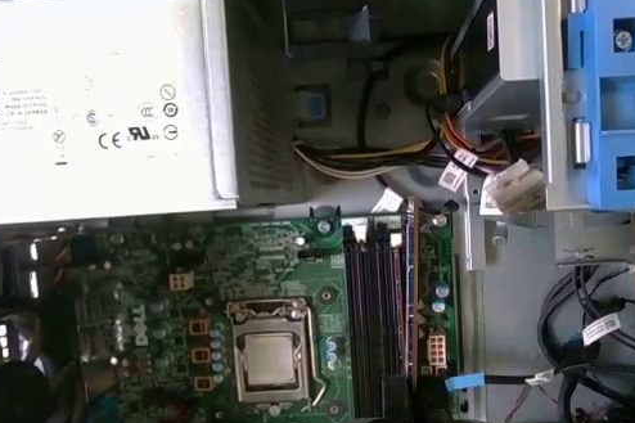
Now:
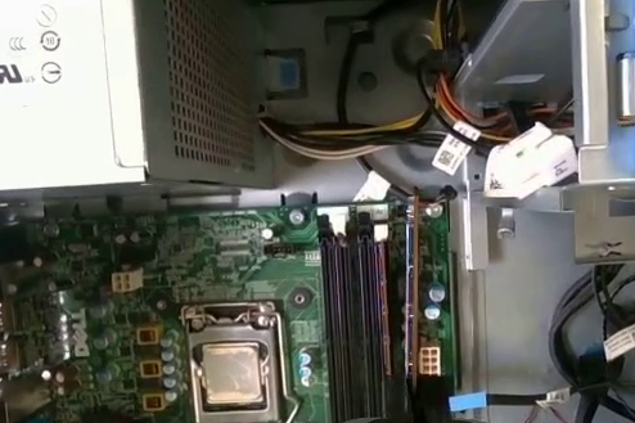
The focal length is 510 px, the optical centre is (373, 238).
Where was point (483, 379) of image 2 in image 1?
[482, 362]
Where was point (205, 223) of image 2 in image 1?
[246, 232]
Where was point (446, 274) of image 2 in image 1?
[450, 274]
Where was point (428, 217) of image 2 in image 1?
[435, 227]
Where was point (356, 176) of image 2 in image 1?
[373, 191]
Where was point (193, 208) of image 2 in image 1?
[236, 220]
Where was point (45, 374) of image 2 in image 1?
[113, 360]
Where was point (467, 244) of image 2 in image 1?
[467, 249]
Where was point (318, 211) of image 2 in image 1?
[342, 222]
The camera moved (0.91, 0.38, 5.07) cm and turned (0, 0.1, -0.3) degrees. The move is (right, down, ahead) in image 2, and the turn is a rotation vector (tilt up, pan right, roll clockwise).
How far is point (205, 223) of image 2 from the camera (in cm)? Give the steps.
Match in image 1: (246, 232)
Lens distortion: small
Corrected for the turn = (246, 232) rotated by (0, -0.1, 0.3) degrees = (245, 231)
Parallax in x = 245 - 205 = 40 px
Pixels from centre = 245 - 373 = -128 px
Depth = (focal length · move right - pixels from centre · move ahead) / parallax = (510 · 0.91 - (-128) · 5.07) / 40 = (464.1 - (-648.96)) / 40 = 1113.06 / 40 = 27.8 cm
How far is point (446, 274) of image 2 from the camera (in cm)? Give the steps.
Match in image 1: (450, 274)
Lens distortion: small
Corrected for the turn = (450, 274) rotated by (0, -0.1, 0.3) degrees = (449, 274)
Parallax in x = 449 - 446 = 3 px, too small to triangulate
Estimated depth ≈ 27.0 cm
